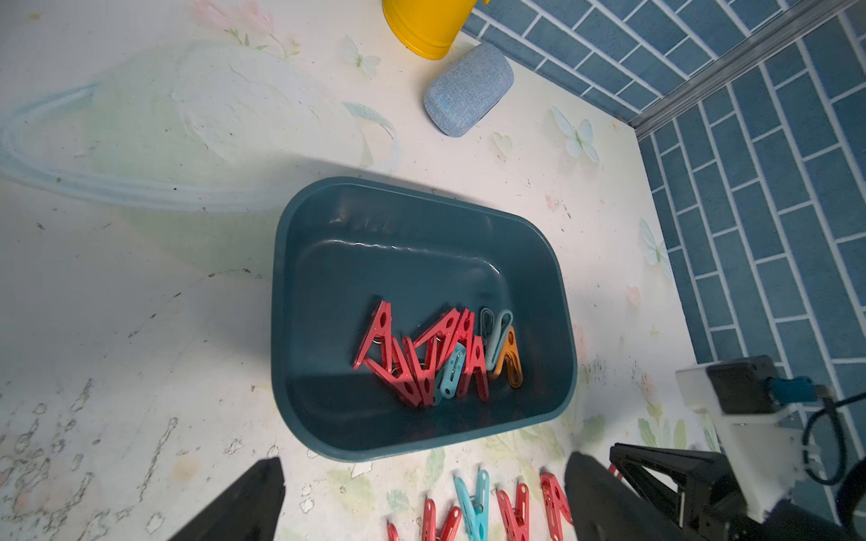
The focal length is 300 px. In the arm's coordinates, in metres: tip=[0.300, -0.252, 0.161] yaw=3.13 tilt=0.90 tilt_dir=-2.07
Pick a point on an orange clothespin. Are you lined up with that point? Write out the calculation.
Orange clothespin: at (509, 361)
Where the gripper would land if lowered straight down: (320, 420)
Error right in the picture ≈ 0.180 m
Error up in the picture ≈ 0.042 m
Picture right, in the arm's axes = (cos(yaw), sin(yaw)) = (cos(3.13), sin(3.13)) = (-1.000, 0.012)
Picture up, in the arm's axes = (-sin(yaw), cos(yaw)) = (-0.012, -1.000)
Move = error right × picture right + error up × picture up = 0.180 × (-1.000, 0.012) + 0.042 × (-0.012, -1.000) = (-0.181, -0.040) m
Goal = tip + move = (0.300, -0.252) + (-0.181, -0.040) = (0.119, -0.292) m
Distance to move = √((-0.181)² + (-0.040)²) = 0.185 m
Lined up (within 0.02 m)? 0.185 ≥ 0.02, so no
